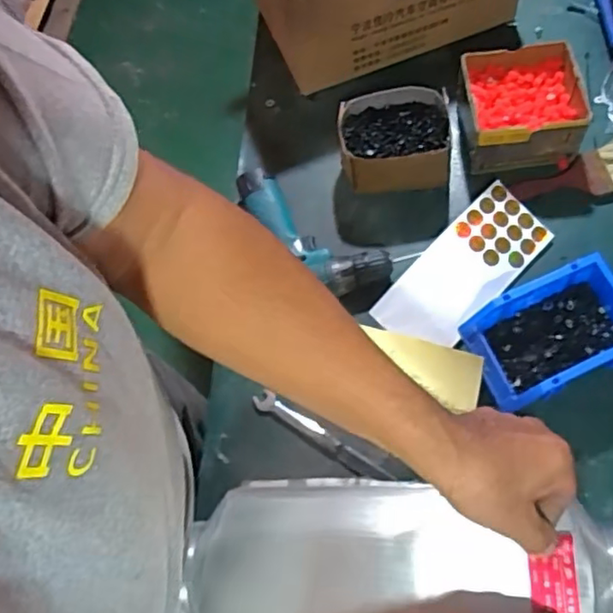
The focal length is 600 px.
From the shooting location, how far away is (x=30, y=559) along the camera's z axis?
257mm

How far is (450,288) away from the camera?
2.405 feet

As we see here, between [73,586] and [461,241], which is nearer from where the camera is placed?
[73,586]

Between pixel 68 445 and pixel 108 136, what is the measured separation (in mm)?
137

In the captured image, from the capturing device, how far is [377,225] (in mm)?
797

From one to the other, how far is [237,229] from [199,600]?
0.979 ft

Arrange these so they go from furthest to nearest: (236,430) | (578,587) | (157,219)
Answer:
(236,430), (578,587), (157,219)

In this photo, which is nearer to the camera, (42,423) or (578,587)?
(42,423)

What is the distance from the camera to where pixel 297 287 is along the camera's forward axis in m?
0.382

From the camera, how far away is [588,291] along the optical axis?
689 mm

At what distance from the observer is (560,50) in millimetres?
734

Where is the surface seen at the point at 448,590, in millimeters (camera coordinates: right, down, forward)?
(107, 205, 467)

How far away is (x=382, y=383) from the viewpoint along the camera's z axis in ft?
1.279

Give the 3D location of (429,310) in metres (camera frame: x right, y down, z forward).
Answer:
(0.152, 0.003, 0.732)

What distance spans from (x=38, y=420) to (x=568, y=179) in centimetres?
73.5

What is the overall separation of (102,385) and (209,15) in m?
1.975

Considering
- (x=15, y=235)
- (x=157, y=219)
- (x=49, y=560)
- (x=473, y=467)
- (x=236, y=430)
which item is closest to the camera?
(x=15, y=235)

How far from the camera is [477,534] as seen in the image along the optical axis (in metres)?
0.476

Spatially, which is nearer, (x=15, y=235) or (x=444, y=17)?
(x=15, y=235)

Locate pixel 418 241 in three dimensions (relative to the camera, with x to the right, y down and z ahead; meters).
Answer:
(0.147, -0.086, 0.769)

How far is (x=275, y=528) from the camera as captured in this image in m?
0.502

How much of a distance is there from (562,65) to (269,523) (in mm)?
659

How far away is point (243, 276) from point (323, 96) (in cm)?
61.7
